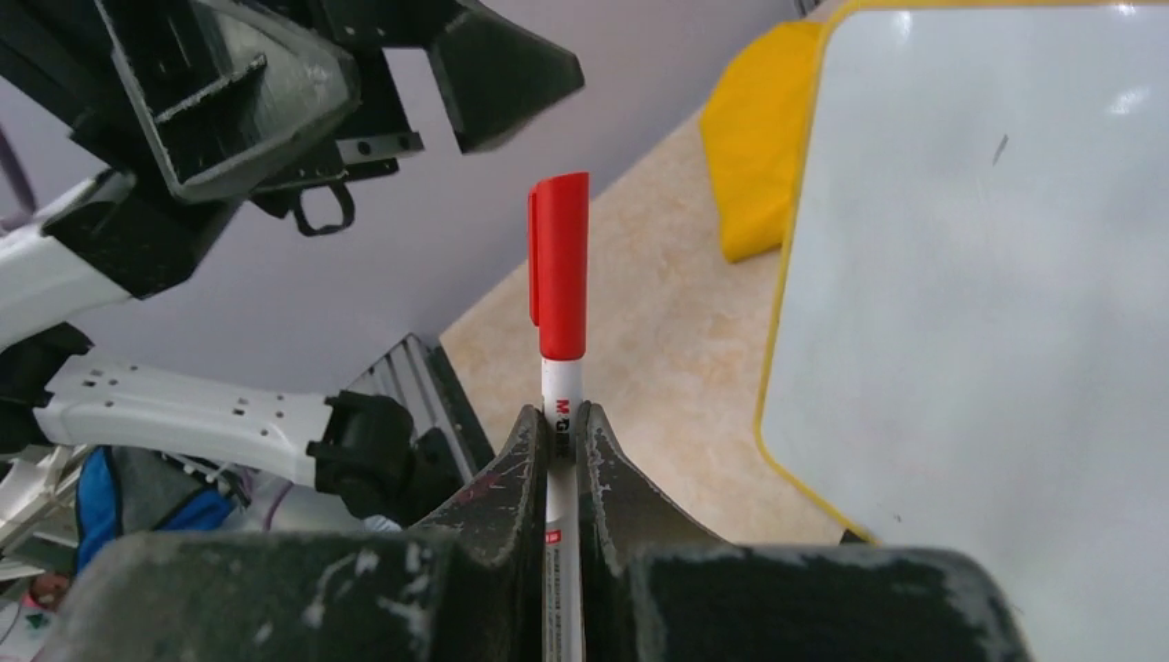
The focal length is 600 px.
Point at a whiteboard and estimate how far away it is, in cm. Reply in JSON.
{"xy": [964, 413], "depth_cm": 27.4}
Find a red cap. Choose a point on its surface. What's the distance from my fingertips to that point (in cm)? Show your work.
Where the fingertips would meet: pixel (569, 417), depth ≈ 14.9 cm
Red cap: pixel (557, 200), depth ≈ 12.4 cm
Forward = object depth − fingertip depth = 12.4 − 14.9 = -2.5 cm
Right of the fingertips ≈ -0.2 cm
Down from the fingertips ≈ -4.8 cm
Distance = √(forward² + right² + down²) = √((-2.5)² + (-0.2)² + (-4.8)²) = 5.4 cm
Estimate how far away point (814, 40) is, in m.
0.607
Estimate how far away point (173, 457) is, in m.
0.781
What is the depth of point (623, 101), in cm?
80.3
